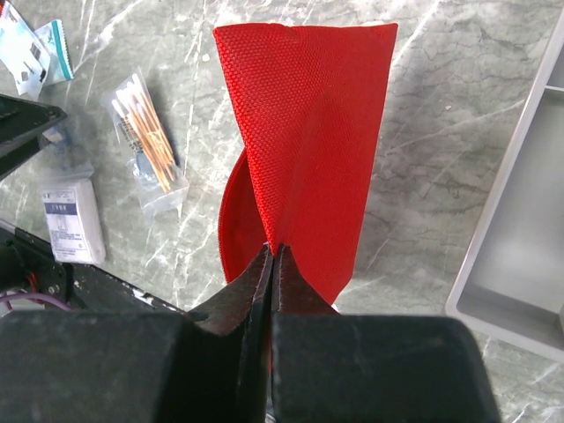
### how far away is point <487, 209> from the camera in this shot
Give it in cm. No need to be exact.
about 20 cm

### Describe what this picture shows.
A dark gripper reaches over a grey marbled surface with a red fabric item in the middle, a grey tray on the right, and small packets and a clear bag of wooden sticks on the left.

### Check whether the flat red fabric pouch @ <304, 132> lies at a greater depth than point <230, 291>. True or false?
true

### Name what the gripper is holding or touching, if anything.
The red fabric item

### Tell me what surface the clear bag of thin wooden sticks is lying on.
The clear bag of thin wooden sticks is lying on a grey marbled surface.

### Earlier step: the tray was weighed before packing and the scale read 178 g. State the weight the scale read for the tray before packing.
The scale read 178 g for the tray.

